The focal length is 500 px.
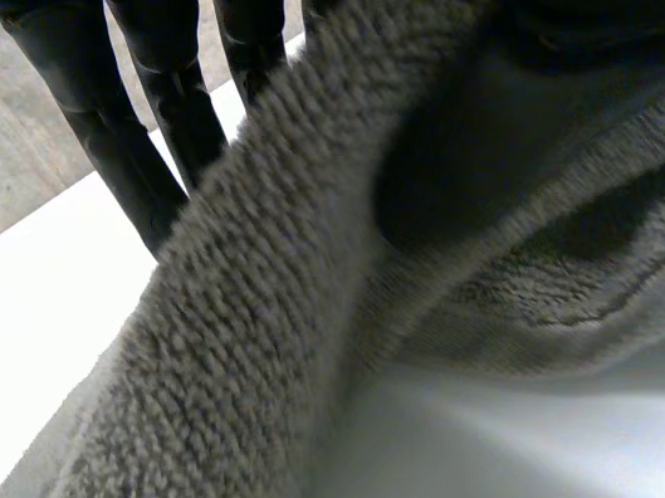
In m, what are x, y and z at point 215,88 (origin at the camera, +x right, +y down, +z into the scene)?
(-0.168, -0.230, 0.708)

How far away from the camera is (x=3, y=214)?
562 millimetres

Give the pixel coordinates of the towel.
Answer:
[267,307]

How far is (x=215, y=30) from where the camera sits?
699mm

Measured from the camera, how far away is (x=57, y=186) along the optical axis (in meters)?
0.595

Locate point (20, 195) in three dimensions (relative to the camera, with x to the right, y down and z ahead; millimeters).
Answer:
(-369, -63, 572)

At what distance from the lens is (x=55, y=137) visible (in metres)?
0.588

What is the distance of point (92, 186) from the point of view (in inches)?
22.42

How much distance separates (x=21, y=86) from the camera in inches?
22.00

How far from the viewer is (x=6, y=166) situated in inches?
22.01

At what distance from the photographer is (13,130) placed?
559mm
